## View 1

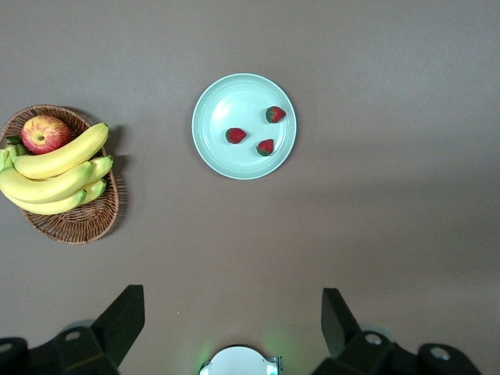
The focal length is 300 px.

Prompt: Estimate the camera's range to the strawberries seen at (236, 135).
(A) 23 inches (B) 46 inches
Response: (A)

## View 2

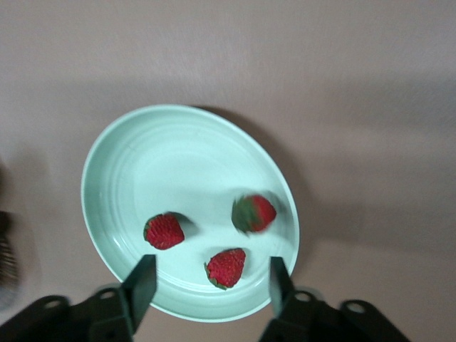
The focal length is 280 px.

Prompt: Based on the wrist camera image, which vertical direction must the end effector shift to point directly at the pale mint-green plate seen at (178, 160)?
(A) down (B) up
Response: (B)

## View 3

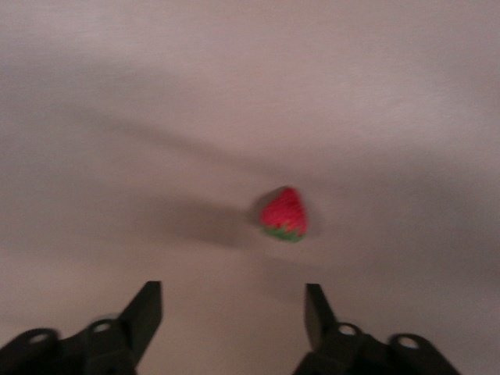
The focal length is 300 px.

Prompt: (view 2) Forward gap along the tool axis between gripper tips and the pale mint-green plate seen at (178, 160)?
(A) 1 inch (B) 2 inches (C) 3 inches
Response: (C)

